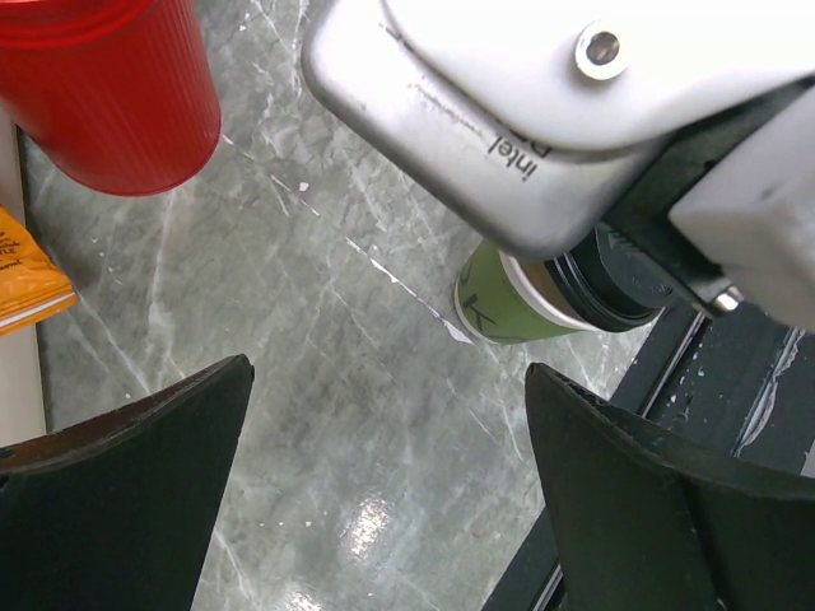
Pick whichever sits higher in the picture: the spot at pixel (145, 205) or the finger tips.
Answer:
the spot at pixel (145, 205)
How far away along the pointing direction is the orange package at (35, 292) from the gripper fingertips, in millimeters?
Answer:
66 mm
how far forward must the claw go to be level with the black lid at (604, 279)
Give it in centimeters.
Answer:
5.4 cm
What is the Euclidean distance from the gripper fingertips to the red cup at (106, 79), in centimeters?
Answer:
17.3 cm
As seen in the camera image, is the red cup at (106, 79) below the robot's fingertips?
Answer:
no
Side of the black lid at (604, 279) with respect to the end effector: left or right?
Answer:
right
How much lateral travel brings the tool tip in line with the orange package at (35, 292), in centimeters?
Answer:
left 16.5 cm
